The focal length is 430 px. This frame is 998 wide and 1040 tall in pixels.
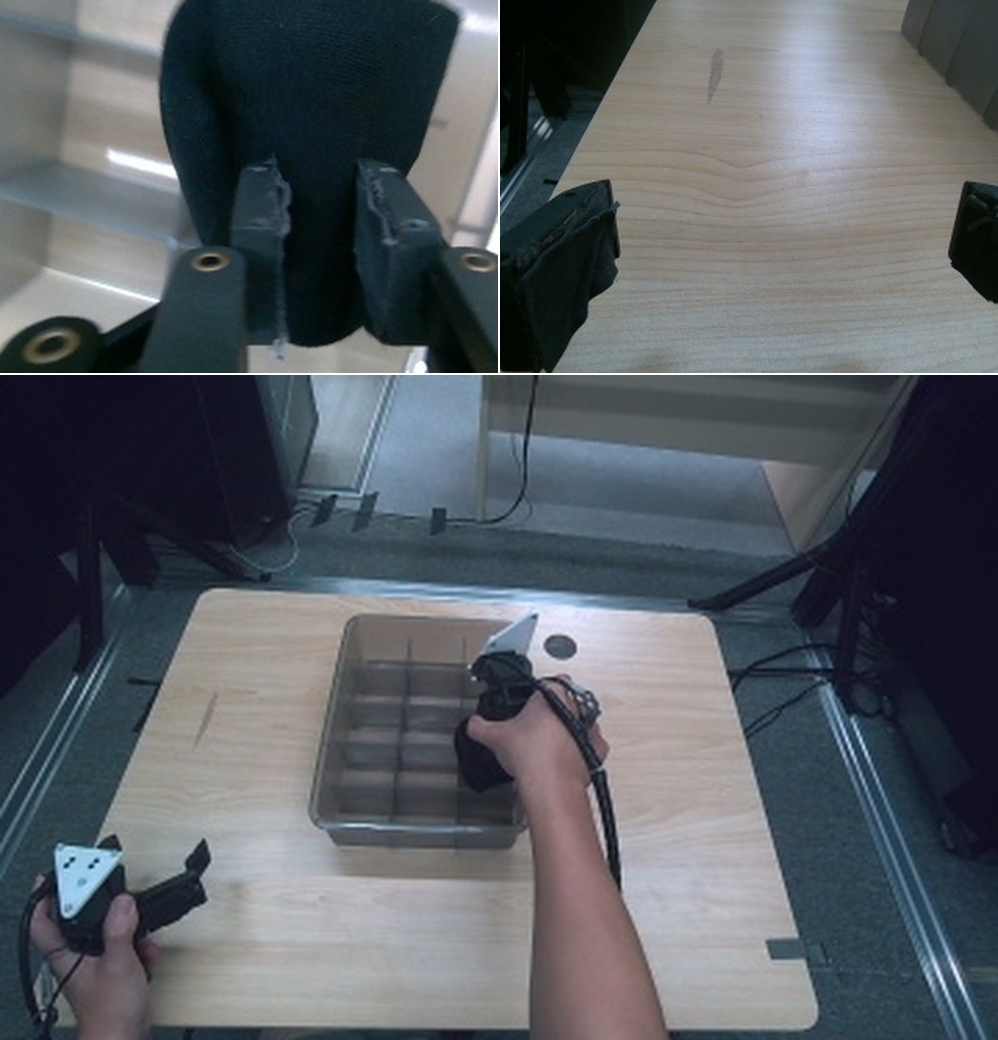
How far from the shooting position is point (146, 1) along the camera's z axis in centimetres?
17.5

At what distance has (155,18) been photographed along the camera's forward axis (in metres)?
0.18

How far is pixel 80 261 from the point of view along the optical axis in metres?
0.21

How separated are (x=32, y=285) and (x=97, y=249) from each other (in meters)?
0.04

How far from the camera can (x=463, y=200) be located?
16.9 centimetres

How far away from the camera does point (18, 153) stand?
0.18 metres

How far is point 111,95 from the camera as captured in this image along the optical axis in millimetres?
188

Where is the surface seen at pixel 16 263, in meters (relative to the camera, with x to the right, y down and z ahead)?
(-0.102, 0.034, 0.200)

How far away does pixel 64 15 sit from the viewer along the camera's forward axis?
17.9 centimetres

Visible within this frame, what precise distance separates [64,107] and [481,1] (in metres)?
0.18

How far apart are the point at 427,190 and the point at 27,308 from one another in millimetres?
184

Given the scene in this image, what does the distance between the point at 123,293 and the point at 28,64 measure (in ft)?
0.36

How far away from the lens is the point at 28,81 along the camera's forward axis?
0.583 feet

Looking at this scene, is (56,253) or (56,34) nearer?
(56,34)

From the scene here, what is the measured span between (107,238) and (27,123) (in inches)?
2.38

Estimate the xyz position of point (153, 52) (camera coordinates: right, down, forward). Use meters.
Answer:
(-0.039, -0.055, 0.178)

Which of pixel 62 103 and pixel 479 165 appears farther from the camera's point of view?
pixel 62 103

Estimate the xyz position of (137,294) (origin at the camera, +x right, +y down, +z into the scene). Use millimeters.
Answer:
(-52, 51, 209)

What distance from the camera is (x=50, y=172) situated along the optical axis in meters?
0.19

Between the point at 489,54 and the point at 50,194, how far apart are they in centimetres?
18.0
